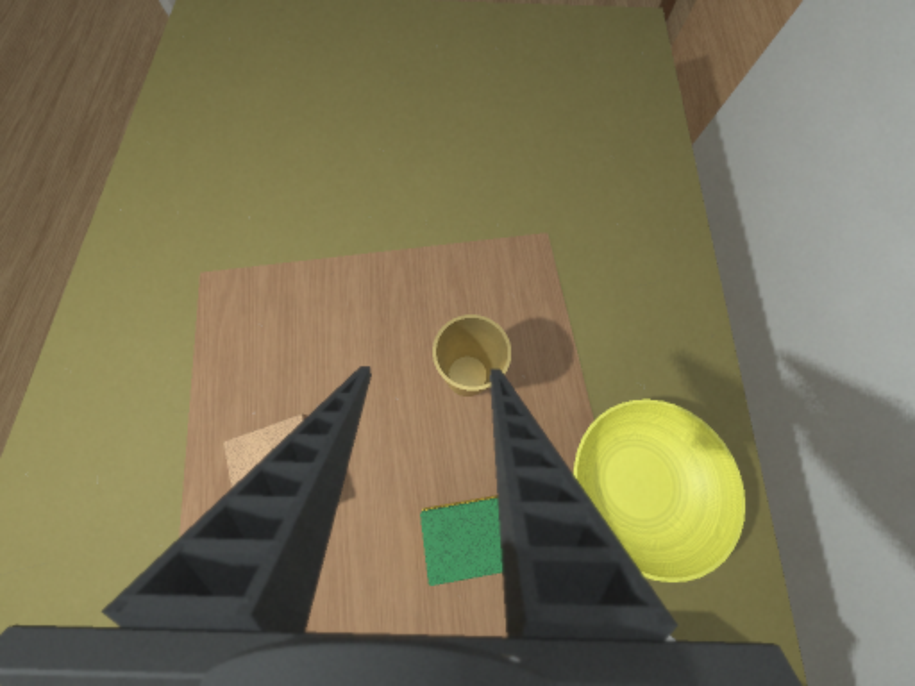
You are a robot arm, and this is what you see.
What's the along-axis gap between the gripper tips and the sponge at x=461, y=540?
A) 7.1 cm
B) 9.9 cm
C) 13.9 cm
D) 5.0 cm
=> A) 7.1 cm
What's the along-axis gap between the gripper tips and the cup at x=470, y=352?
A) 44.9 cm
B) 94.4 cm
C) 21.4 cm
D) 10.2 cm
=> C) 21.4 cm
What's the along-axis gap between the gripper tips and the bowl at x=663, y=488?
A) 43.8 cm
B) 12.1 cm
C) 83.4 cm
D) 23.0 cm
=> B) 12.1 cm
What's the along-axis gap between the gripper tips and the point at x=494, y=538?
A) 7.2 cm
B) 14.2 cm
C) 27.8 cm
=> A) 7.2 cm
